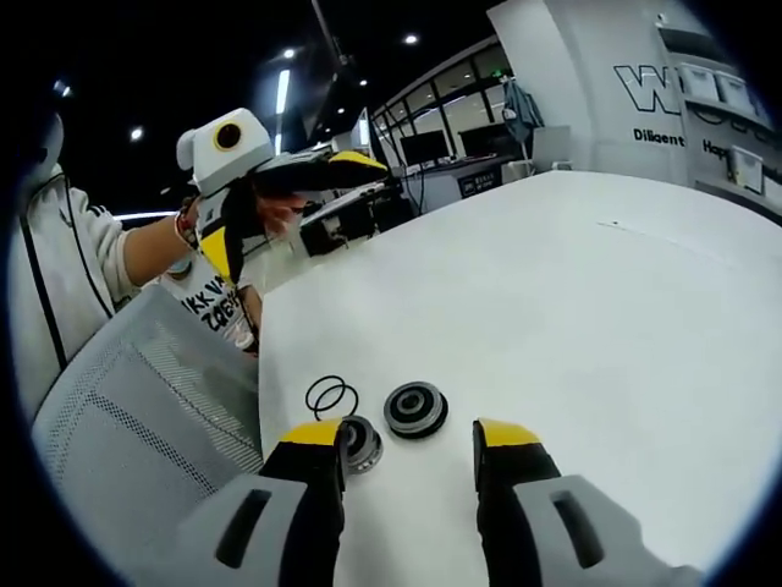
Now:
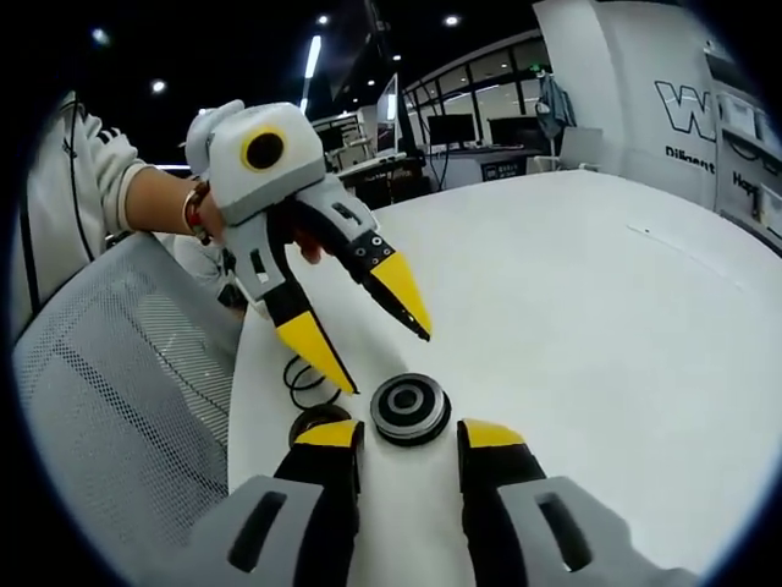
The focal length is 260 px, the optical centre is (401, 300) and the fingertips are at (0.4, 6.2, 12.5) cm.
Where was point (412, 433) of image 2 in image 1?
[416, 427]
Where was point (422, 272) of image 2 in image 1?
[412, 294]
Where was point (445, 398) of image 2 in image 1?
[442, 397]
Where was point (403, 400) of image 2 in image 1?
[409, 403]
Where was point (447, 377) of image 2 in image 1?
[446, 383]
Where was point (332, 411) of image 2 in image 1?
[352, 419]
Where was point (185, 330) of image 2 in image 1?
[206, 374]
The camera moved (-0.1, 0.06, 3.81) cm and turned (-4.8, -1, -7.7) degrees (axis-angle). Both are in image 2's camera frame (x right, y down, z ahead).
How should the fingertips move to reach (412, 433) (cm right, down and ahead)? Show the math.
In image 1: (416, 427)
Lens distortion: small
Corrected for the turn = (416, 427) rotated by (4.8, 1, 7.7) degrees = (405, 402)
Disparity in y = 402 - 433 = -31 px
Pixels from centre = 402 - 300 = 102 px
Depth = (focal length * move down - pixels from centre * move ahead) / disparity = (260 * 0.06 - 102 * 3.81) / (-31) = (15.6 - 388.62) / (-31) = -373.02 / (-31) = 12.0 cm
Right of the camera ~ 0.5 cm
Down from the camera ~ 6.8 cm
Offset = (right, down, depth) - fingertips = (0.5, 6.8, 12.0) - (0.4, 6.2, 12.5) = (0.1, 0.6, -0.5) cm
If I closed now, would that point be between the fingertips? yes
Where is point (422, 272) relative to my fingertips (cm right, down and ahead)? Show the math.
In image 1: (412, 294)
Lens distortion: small
Corrected for the turn = (412, 294) rotated by (4.8, 1, 7.7) degrees = (419, 274)
Disparity in x = 419 - 422 = -3 px, too small to triangulate
Estimated depth ~ 29.1 cm
Right of the camera = (x - centre x) * depth / focal length = (422 - 401) * 29.1 / 260 = 2.4 cm
Down from the camera = (y - centre y) * depth / focal length = (272 - 300) * 29.1 / 260 = -3.1 cm
Offset = (right, down, depth) - fingertips = (2.4, -3.1, 29.1) - (0.4, 6.2, 12.5) = (2.0, -9.3, 16.6) cm
If I closed now, would that point be between the fingertips? no
